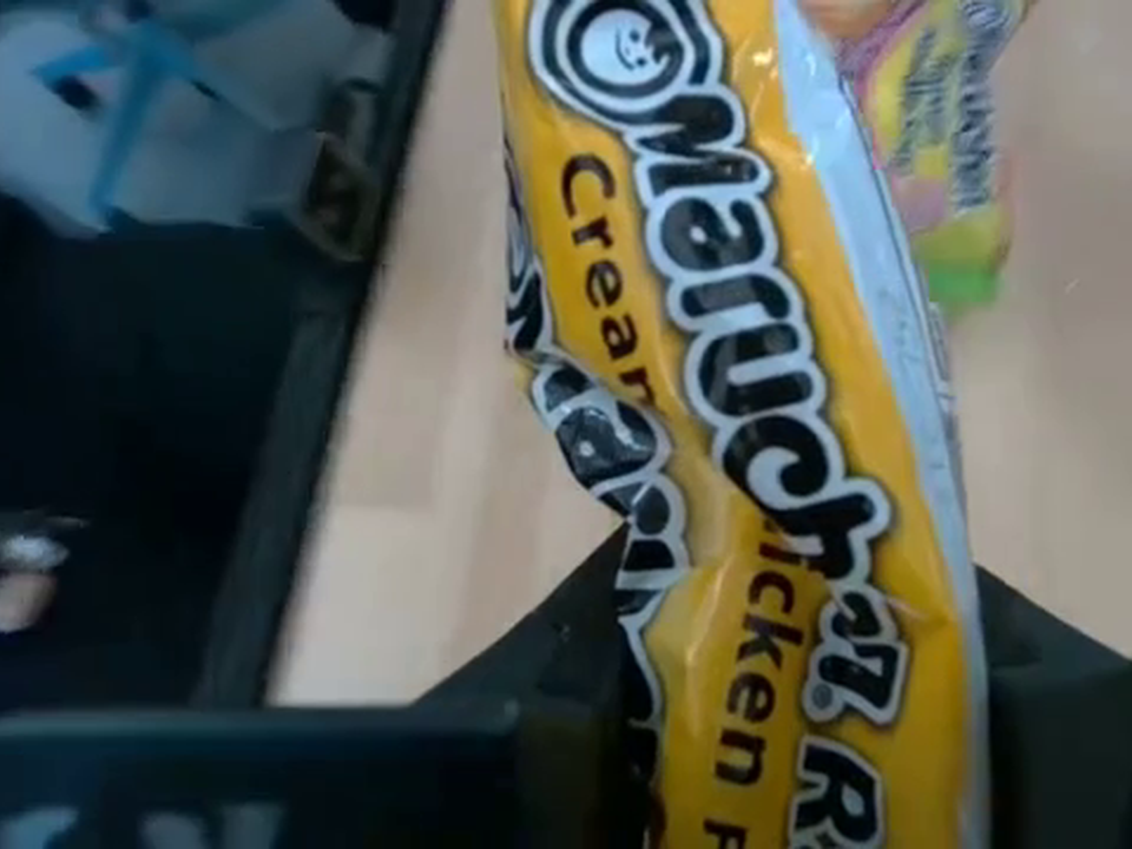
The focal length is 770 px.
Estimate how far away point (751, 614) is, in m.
0.07
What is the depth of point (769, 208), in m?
0.07
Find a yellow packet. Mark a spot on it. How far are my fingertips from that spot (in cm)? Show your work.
Where the fingertips would meet: at (735, 557), depth ≈ 10.9 cm
Yellow packet: at (734, 425), depth ≈ 6.7 cm
Forward = object depth − fingertip depth = 6.7 − 10.9 = -4.2 cm
Right of the fingertips ≈ -0.4 cm
Down from the fingertips ≈ -1.9 cm
Total distance = √(forward² + right² + down²) = √((-4.2)² + (-0.4)² + (-1.9)²) = 4.6 cm
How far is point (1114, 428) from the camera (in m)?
0.27
